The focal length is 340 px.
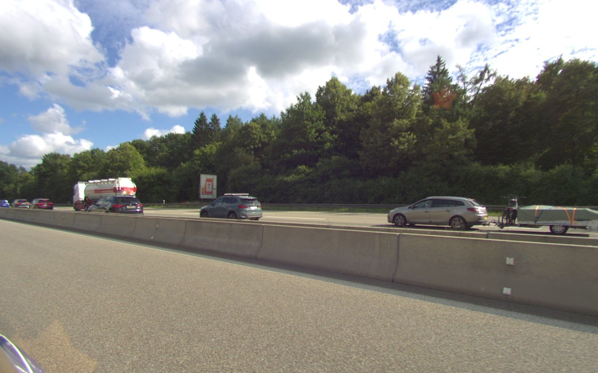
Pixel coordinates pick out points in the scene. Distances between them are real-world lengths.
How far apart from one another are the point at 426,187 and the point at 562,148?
49.8 ft

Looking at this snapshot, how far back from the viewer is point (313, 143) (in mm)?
53743

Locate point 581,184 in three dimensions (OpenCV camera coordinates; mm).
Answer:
(21789, -132, 26598)

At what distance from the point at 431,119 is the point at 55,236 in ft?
128

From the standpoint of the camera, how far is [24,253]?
9.41m

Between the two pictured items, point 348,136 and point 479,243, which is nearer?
point 479,243

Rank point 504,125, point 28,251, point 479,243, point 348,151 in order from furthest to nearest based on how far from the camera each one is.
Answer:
point 348,151 > point 504,125 > point 28,251 > point 479,243

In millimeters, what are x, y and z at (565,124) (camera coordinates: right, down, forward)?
(26326, -5993, 34102)

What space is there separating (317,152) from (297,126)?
16.7 ft

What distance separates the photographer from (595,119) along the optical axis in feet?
111

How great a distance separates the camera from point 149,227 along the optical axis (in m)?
12.1

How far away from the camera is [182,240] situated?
10365 millimetres

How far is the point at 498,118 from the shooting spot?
39.7 meters

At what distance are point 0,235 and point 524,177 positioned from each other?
115ft

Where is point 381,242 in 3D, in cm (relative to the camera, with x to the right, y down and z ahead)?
(152, 99, 625)

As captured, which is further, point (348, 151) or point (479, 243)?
point (348, 151)

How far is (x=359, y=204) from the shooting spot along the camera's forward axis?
128ft

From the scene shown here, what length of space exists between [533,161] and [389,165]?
48.6 feet

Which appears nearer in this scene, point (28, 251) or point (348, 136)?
point (28, 251)

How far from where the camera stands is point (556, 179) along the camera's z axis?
27500 millimetres

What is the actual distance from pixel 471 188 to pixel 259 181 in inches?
1145

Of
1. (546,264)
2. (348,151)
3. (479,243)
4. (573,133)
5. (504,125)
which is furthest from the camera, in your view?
(348,151)

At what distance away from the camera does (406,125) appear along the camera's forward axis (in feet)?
127
